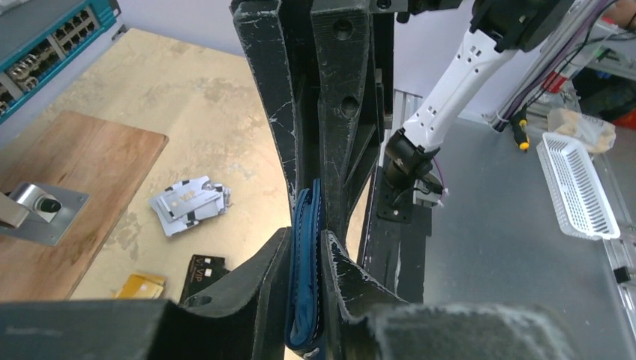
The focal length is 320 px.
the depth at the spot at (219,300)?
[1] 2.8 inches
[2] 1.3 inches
1
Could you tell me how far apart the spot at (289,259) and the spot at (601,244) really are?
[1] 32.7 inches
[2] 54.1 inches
1
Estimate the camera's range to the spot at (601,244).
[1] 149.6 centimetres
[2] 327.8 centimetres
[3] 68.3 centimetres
3
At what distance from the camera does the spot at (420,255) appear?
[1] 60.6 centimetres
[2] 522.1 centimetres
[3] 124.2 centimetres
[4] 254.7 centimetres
1
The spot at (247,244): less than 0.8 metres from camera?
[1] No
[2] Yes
2
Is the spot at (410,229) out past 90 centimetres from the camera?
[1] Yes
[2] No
2
